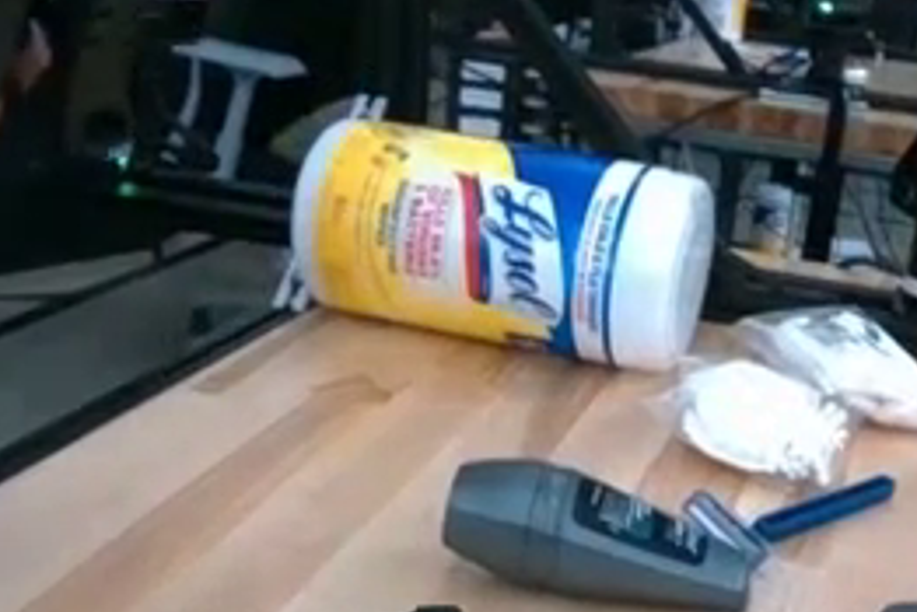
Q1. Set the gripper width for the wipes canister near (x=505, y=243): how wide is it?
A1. 10.0 centimetres

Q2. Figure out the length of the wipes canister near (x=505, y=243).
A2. 22.1 centimetres

